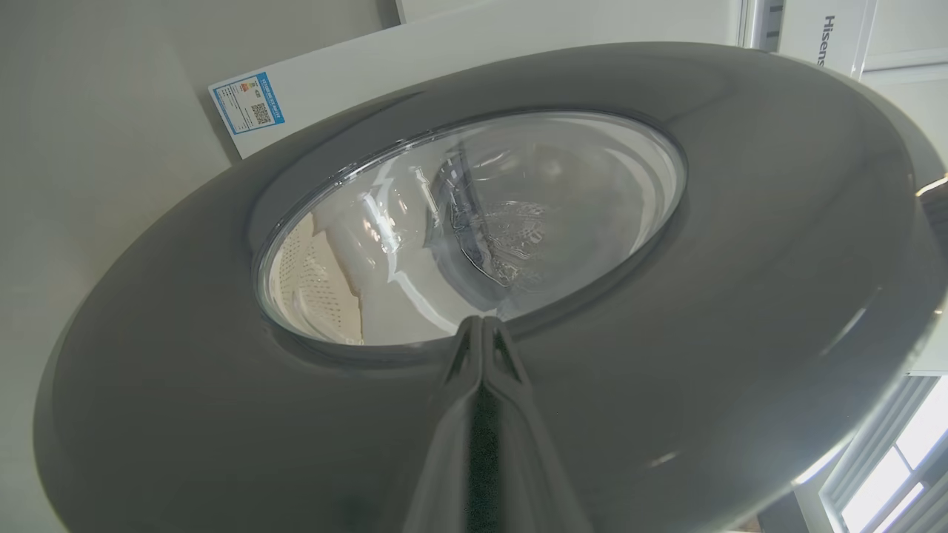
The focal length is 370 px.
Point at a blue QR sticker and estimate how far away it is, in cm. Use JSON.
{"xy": [249, 108], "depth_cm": 50.9}
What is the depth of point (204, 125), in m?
0.533
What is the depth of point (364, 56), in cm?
44.0
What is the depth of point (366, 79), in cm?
45.1
